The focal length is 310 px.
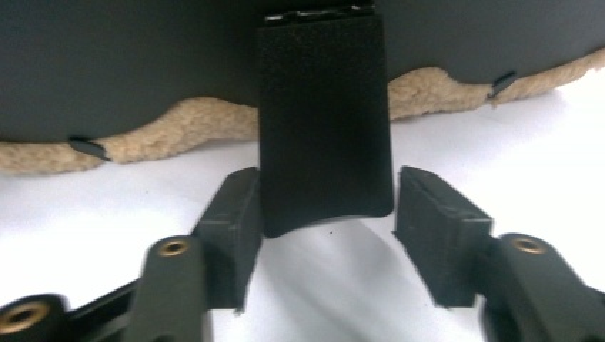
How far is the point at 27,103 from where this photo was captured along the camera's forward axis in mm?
114

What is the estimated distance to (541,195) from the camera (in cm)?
12.7

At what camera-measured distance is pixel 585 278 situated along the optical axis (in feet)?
0.329

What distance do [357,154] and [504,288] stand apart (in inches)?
1.91

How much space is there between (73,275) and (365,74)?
12.0 centimetres

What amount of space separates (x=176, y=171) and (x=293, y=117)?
0.071 meters

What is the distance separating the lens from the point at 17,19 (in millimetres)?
88

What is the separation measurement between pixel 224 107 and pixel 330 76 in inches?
2.37

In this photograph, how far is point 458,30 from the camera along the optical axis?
0.124m

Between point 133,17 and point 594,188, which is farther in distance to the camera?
point 594,188

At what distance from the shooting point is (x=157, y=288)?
0.055m

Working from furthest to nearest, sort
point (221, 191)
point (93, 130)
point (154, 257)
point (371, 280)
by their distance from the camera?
point (93, 130), point (371, 280), point (221, 191), point (154, 257)

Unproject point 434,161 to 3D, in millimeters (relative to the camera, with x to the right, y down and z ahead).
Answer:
(59, -4, 139)

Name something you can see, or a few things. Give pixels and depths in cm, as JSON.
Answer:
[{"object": "black flat strap", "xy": [324, 121], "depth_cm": 9.0}]

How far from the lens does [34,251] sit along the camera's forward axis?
0.114 m

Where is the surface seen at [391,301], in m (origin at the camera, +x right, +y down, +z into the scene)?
(0.030, 0.044, 0.105)

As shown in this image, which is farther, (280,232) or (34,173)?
(34,173)

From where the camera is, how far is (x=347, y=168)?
0.305 ft
